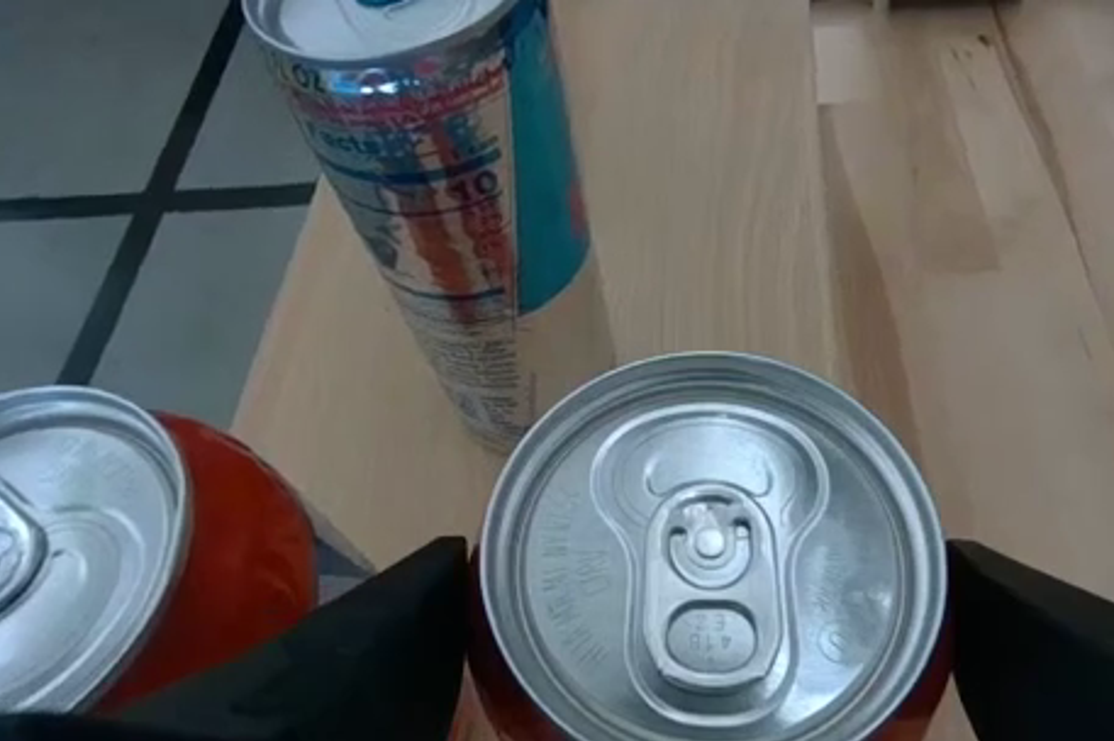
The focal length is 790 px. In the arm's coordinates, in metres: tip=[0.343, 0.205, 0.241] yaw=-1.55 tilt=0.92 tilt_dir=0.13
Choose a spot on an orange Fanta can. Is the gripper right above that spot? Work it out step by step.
Orange Fanta can: pixel (708, 586)
Where the gripper would land: (726, 584)
Offset right in the picture ≈ -0.001 m
Offset up in the picture ≈ -0.007 m
Picture right, in the arm's axes = (cos(yaw), sin(yaw)) = (cos(-1.55), sin(-1.55)) = (0.021, -1.000)
Picture up, in the arm's axes = (-sin(yaw), cos(yaw)) = (1.000, 0.021)
Move = offset right × picture right + offset up × picture up = -0.001 × (0.021, -1.000) + (-0.007) × (1.000, 0.021) = (-0.007, 0.001) m
New position = tip + move = (0.343, 0.205) + (-0.007, 0.001) = (0.336, 0.206) m
Length of the move = √((-0.007)² + 0.001²) = 0.007 m
Lined up (within 0.02 m)? 0.007 < 0.02, so yes
